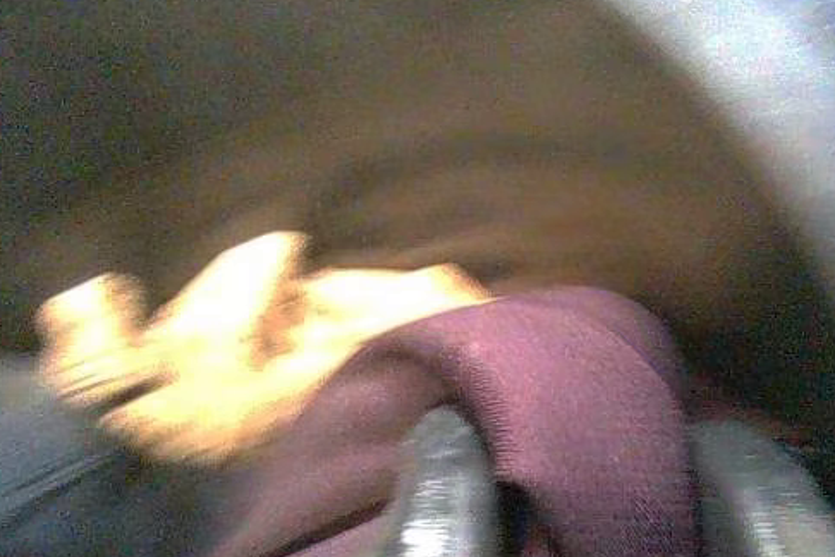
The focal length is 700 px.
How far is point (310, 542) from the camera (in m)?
0.097
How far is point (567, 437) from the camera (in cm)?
7.9
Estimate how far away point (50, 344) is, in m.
0.228
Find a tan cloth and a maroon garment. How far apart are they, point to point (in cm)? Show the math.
Tan cloth: at (232, 348), depth ≈ 22.4 cm
Maroon garment: at (559, 408), depth ≈ 8.2 cm
Gap across the image ≈ 9.7 cm
Depth gap = 22.4 - 8.2 = 14.2 cm
Straight-line distance = √(gap across the image² + depth gap²) = √(9.7² + 14.2²) = 17.2 cm
